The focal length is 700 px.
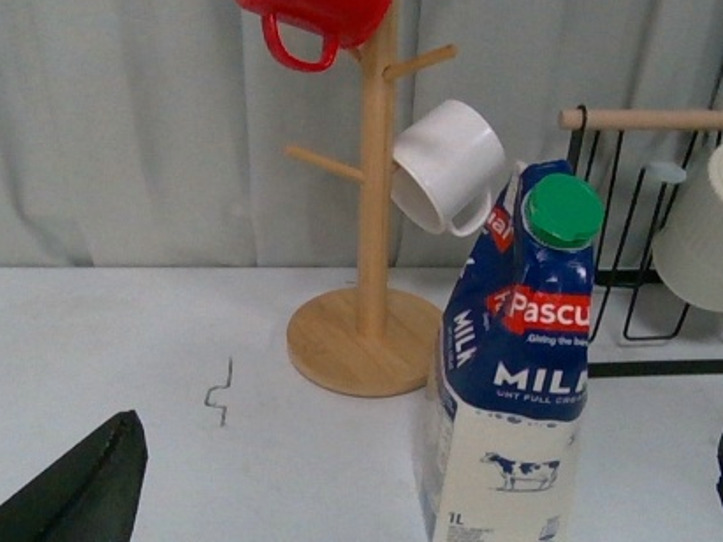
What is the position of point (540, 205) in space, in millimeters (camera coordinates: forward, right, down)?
(289, 73, -27)

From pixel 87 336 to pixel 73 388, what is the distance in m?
0.058

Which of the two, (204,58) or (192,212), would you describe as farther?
(192,212)

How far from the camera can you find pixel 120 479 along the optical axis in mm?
90

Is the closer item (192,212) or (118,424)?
(118,424)

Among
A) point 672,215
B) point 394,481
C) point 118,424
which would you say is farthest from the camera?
point 672,215

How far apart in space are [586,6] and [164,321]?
0.396m

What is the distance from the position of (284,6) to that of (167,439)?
27.4 cm

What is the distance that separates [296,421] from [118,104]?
26.4 cm

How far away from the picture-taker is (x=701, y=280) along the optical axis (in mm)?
468

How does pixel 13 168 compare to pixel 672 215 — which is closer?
pixel 672 215

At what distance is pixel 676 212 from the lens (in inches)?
18.78

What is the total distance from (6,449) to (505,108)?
1.370 feet

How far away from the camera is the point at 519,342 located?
0.293 m

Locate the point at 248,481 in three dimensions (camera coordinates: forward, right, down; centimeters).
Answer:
(42.3, -6.8, 12.7)

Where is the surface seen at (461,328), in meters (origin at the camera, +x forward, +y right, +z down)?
(0.349, 0.050, 0.028)

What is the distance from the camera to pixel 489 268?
36.2 centimetres

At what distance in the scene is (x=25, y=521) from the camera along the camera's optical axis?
0.075 m

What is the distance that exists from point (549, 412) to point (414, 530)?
13.1 cm

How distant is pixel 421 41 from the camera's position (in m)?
0.495

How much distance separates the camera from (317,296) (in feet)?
1.862

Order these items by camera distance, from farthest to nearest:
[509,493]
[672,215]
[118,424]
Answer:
[672,215], [509,493], [118,424]

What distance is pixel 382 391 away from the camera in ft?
1.578
